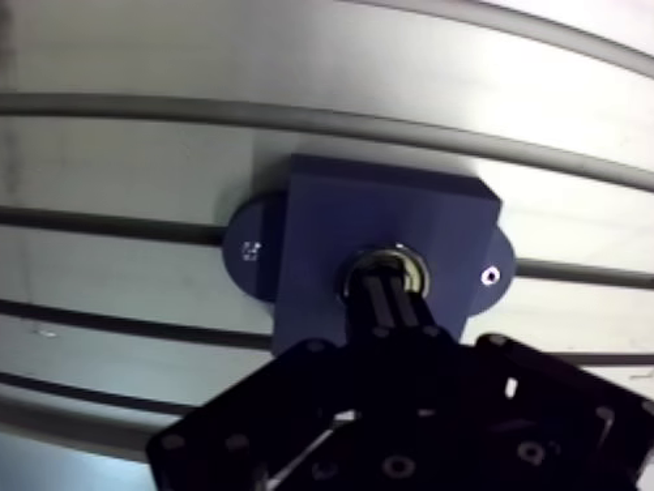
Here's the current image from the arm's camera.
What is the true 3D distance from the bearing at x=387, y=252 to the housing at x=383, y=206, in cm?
1.6
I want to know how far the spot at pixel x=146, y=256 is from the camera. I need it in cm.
19.9
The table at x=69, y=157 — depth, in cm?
17.7
